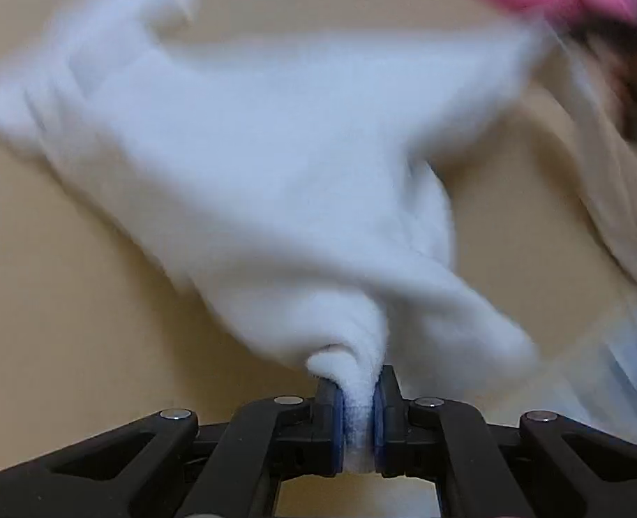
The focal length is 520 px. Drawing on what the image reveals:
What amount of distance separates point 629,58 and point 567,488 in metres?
0.445

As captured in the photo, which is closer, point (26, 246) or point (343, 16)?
point (26, 246)

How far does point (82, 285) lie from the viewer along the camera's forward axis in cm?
28.8

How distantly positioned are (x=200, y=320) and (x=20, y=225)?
14.0 centimetres

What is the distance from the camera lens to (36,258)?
29.0 centimetres

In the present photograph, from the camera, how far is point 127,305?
0.288 metres

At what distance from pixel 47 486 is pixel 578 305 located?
1.340 ft

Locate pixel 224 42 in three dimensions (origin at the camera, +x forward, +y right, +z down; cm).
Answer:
(53.4, -10.6, -23.6)

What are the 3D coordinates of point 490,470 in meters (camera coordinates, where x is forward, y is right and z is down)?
(0.075, 0.027, 0.034)

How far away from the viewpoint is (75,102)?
0.357 m

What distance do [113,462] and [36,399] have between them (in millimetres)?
191

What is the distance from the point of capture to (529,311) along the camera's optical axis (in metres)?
0.370

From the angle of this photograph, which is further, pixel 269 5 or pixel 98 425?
pixel 269 5

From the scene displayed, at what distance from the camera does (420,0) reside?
83.2 cm

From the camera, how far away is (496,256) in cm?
40.0

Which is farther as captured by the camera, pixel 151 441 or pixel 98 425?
pixel 98 425

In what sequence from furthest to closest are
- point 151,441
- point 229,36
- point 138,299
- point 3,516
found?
point 229,36
point 138,299
point 151,441
point 3,516

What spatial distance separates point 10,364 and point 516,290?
0.349m

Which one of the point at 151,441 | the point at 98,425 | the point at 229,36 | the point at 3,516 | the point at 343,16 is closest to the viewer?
the point at 3,516

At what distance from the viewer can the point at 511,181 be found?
0.478 m

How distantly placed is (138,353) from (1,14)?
488mm

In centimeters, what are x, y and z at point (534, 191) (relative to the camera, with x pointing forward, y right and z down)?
(48.0, 21.0, -6.6)

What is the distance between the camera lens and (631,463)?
0.238 ft
